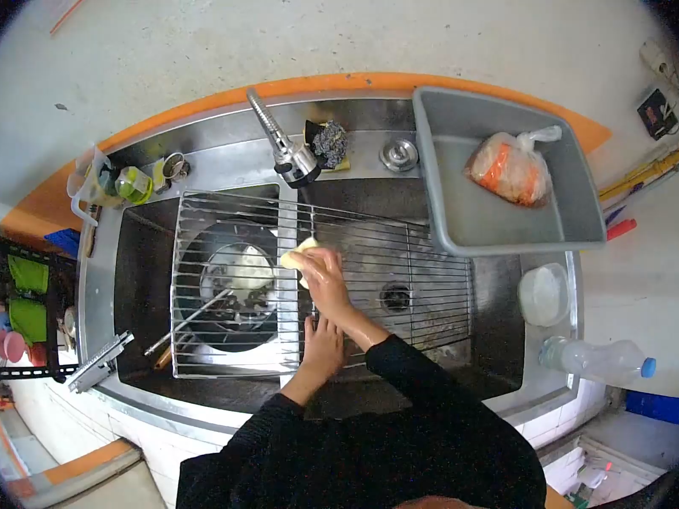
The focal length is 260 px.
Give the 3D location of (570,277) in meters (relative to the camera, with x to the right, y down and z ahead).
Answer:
(0.607, 0.058, 0.478)

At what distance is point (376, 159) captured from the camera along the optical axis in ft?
1.828

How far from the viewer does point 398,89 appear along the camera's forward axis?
0.466m

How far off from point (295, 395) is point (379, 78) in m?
0.609

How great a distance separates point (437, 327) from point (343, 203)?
1.619 feet

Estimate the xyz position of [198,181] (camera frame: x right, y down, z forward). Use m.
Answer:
(-0.355, -0.186, 0.571)

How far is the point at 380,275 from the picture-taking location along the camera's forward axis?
0.820m

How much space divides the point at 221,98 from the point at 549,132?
793mm

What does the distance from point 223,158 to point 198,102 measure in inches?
6.42

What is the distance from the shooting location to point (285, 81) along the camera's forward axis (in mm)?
438

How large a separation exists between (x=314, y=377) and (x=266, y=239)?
0.509 m

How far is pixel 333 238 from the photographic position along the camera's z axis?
2.722 feet

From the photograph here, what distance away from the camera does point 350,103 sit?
521 mm

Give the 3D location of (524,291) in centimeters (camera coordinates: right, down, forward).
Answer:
(41.9, 8.3, 47.5)

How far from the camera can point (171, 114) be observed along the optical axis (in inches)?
17.61

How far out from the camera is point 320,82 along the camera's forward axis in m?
0.448

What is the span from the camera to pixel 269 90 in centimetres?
45.0

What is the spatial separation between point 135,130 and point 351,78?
534 millimetres
